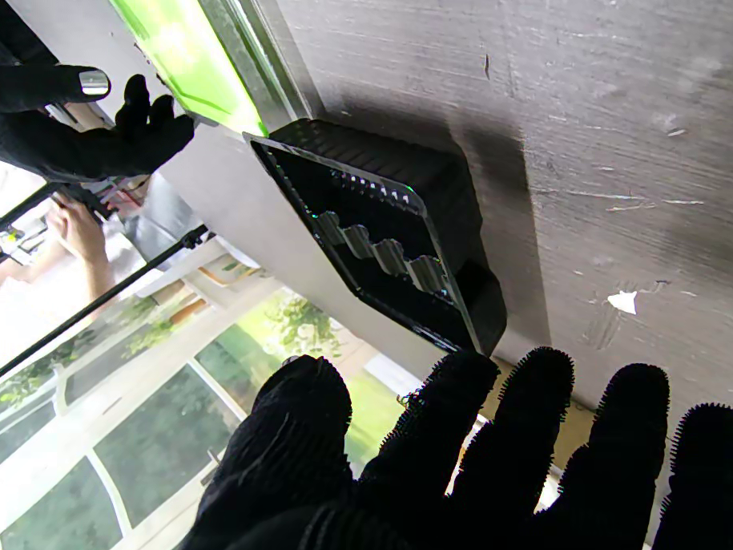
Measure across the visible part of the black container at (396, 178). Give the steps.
Actual span ≈ 15.3 cm
Edge pixels: (338, 125), (494, 348)
Span in pixels = √((494 − 338)² + (348 − 125)²) = 272 px
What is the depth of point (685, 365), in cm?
19.9
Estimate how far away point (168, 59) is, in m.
0.355
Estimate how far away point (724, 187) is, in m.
0.125
